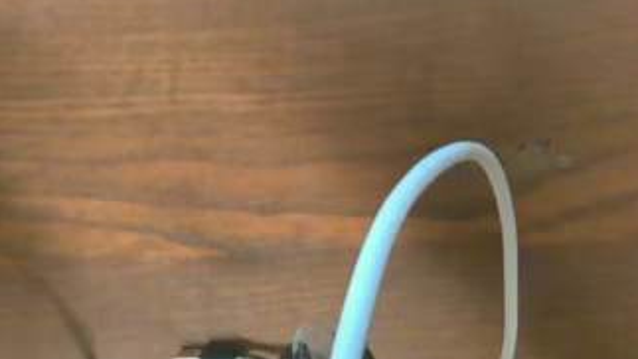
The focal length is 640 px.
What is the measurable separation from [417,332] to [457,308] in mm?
23

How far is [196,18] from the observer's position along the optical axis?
362 millimetres

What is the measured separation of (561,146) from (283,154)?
0.15 meters

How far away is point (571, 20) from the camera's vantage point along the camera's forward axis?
364 millimetres

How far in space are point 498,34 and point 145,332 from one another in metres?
0.25

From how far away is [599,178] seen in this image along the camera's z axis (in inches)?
13.25

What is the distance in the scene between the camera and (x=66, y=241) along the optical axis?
0.32 m

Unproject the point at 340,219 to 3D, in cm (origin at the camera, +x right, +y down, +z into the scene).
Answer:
(1.1, 2.1, 32.8)

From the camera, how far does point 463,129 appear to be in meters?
0.34

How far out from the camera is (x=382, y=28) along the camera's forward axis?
36.1cm

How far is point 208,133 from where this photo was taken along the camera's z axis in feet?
1.12

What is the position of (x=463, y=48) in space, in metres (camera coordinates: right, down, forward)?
(0.080, -0.073, 0.358)

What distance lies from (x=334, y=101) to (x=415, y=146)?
0.163 feet

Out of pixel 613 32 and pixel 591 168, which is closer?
pixel 591 168

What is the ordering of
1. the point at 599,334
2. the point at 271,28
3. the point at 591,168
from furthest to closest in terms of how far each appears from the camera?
the point at 271,28
the point at 591,168
the point at 599,334

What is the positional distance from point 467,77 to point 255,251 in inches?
5.85

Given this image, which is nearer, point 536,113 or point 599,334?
point 599,334

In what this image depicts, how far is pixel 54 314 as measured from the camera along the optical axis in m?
0.31

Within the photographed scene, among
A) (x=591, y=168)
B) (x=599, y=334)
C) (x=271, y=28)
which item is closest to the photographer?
(x=599, y=334)

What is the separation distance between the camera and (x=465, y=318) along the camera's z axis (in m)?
0.32

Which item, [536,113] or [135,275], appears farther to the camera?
[536,113]

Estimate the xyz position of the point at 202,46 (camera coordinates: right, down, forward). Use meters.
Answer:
(-0.065, -0.074, 0.356)

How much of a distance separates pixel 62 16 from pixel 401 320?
252 millimetres
